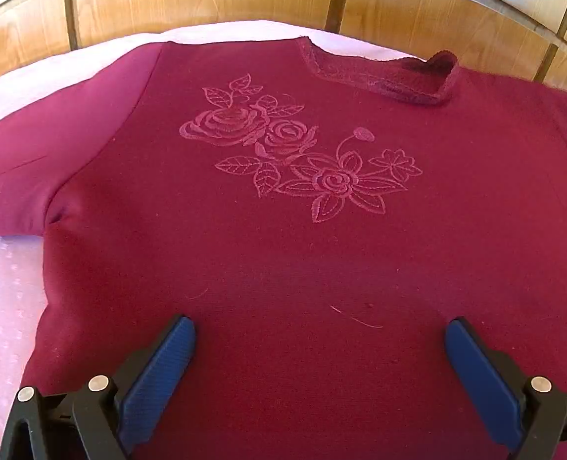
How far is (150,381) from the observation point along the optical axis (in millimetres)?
72

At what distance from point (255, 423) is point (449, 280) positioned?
97 mm

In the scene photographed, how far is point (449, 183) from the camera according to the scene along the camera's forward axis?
14.8 cm

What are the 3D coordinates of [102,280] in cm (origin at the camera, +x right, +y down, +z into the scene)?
(-7.8, 2.1, 11.3)

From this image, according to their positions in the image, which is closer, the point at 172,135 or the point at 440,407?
the point at 440,407

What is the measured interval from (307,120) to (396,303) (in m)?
0.11

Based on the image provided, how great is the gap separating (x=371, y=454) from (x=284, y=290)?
0.07 metres

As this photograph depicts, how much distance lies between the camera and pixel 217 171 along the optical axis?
0.15 metres

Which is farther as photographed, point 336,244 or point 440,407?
point 336,244

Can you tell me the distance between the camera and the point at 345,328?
106 millimetres

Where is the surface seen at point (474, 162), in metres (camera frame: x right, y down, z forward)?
(0.117, -0.043, 0.158)

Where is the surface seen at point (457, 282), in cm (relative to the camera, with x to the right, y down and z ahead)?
(7.6, 2.3, 11.6)

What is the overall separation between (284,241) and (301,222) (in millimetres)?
13

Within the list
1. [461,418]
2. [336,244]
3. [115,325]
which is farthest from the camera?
[336,244]

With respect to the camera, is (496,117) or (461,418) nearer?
(461,418)

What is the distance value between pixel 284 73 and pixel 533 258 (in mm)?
199

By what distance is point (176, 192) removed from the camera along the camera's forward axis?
140 millimetres

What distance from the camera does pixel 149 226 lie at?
13.0 cm

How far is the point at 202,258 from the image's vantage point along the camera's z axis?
0.400ft

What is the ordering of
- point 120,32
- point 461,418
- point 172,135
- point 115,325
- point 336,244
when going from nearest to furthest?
point 461,418
point 115,325
point 336,244
point 172,135
point 120,32

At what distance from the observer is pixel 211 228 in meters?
0.13

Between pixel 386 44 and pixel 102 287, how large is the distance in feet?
1.49

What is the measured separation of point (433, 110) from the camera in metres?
0.19
